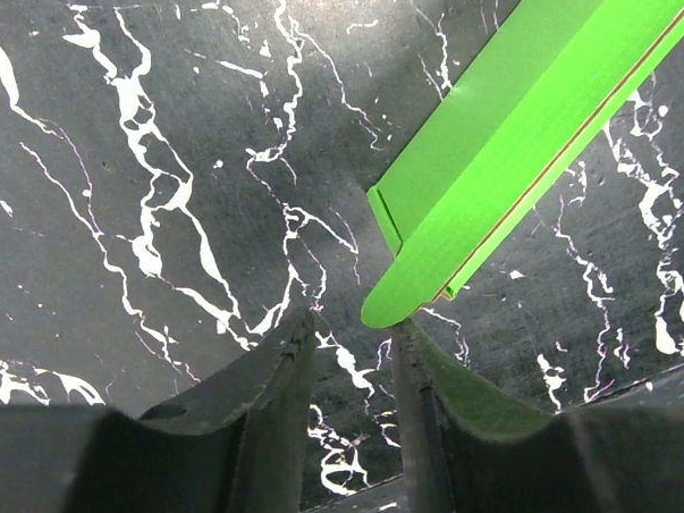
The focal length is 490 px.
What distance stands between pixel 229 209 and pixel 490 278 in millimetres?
131

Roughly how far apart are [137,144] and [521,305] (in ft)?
0.649

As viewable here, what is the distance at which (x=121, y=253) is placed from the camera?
9.17 inches

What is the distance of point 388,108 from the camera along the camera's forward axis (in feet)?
0.689

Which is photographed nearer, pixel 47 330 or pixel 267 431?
pixel 267 431

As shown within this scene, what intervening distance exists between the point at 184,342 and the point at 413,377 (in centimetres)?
18.9

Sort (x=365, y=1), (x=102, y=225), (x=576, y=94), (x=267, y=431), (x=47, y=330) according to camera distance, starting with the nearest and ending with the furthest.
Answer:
(x=267, y=431)
(x=576, y=94)
(x=365, y=1)
(x=102, y=225)
(x=47, y=330)

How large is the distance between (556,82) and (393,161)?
0.342 ft

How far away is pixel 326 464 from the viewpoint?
287 mm

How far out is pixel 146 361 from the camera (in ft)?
0.841

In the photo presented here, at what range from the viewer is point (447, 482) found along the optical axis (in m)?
0.054

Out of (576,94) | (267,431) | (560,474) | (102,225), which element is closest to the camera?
(560,474)

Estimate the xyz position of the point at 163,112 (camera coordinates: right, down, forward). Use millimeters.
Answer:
(-75, -60, 209)

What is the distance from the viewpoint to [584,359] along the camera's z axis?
0.866 ft

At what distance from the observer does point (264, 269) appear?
0.238 meters

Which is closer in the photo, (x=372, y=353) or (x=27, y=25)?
(x=27, y=25)

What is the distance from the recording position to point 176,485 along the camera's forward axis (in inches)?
1.77

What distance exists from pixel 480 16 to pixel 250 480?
0.198 metres

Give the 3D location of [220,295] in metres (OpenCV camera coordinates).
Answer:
(-0.059, 0.019, 0.243)

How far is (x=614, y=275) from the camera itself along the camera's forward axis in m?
0.244

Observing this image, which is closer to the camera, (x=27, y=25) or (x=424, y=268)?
(x=424, y=268)

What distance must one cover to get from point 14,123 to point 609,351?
309mm

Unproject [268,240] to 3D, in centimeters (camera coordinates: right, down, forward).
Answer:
(-3.4, -0.8, 23.2)
